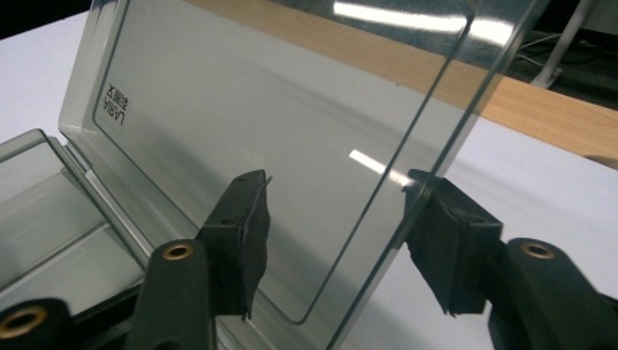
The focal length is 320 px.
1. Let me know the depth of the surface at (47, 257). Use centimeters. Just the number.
16.4
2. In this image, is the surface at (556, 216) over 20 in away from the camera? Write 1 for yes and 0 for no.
0
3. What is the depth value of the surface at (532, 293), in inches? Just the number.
2.2
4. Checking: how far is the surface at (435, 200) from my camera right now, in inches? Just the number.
3.3
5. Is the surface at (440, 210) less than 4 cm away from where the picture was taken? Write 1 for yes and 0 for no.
0
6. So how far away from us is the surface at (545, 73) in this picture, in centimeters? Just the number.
125.8
